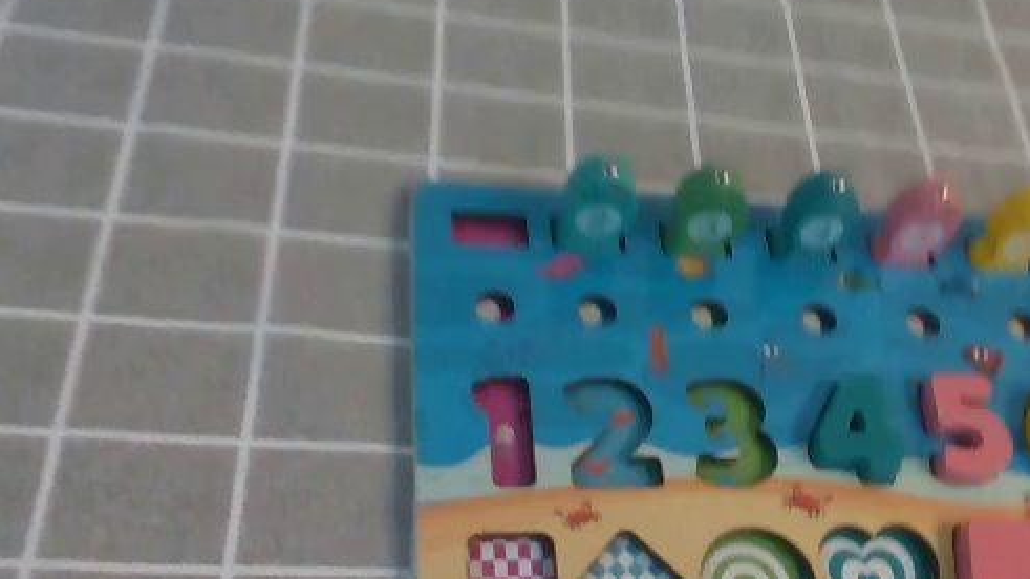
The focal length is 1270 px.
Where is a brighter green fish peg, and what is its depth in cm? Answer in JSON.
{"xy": [707, 217], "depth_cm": 41.7}
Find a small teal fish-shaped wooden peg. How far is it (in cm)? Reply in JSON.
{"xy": [596, 217], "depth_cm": 41.2}
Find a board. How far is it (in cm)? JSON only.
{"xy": [764, 443], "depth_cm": 39.6}
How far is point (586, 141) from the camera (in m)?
0.463
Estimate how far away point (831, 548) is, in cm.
38.3
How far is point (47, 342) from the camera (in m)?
0.365
